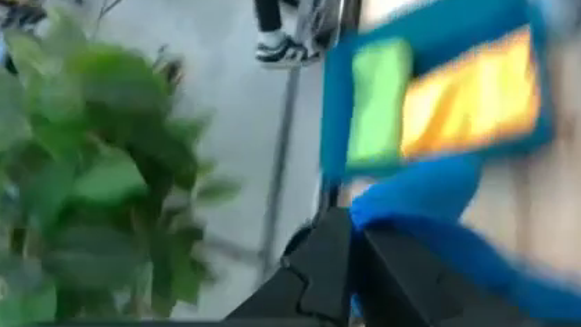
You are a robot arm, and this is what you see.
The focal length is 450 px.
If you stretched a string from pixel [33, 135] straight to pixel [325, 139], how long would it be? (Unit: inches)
approx. 14.4in

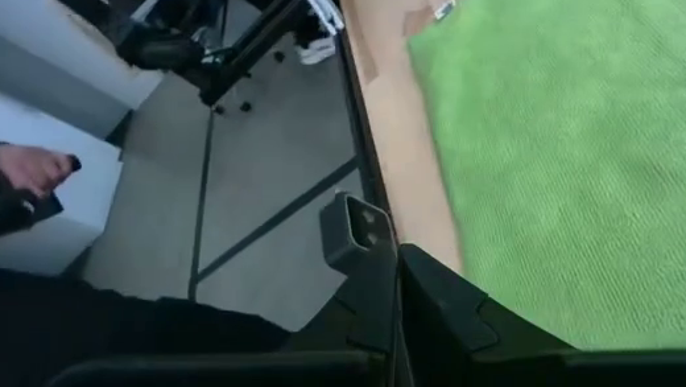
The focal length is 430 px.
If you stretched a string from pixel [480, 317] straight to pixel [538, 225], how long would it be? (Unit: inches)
approx. 7.6in

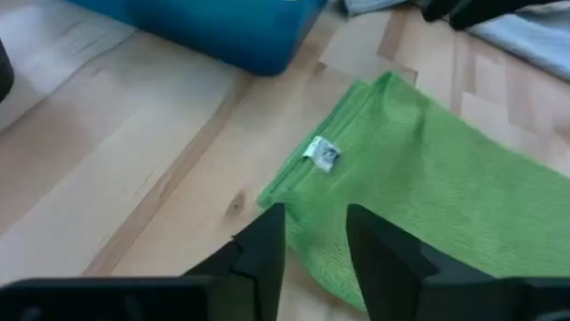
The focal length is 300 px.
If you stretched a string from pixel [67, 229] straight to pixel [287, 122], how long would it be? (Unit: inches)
approx. 5.6in

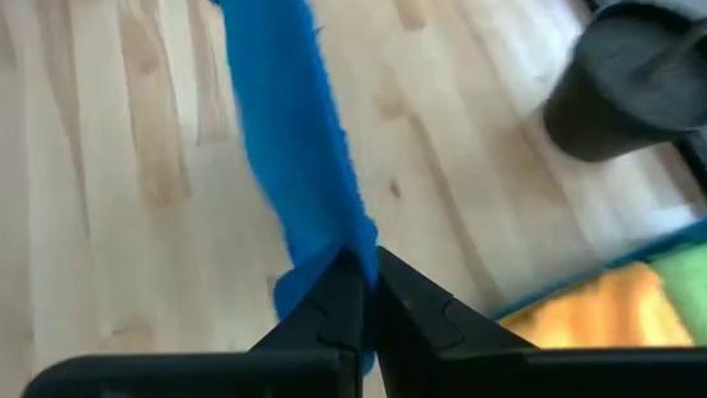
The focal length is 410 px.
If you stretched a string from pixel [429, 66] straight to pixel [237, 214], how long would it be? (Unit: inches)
approx. 9.4in

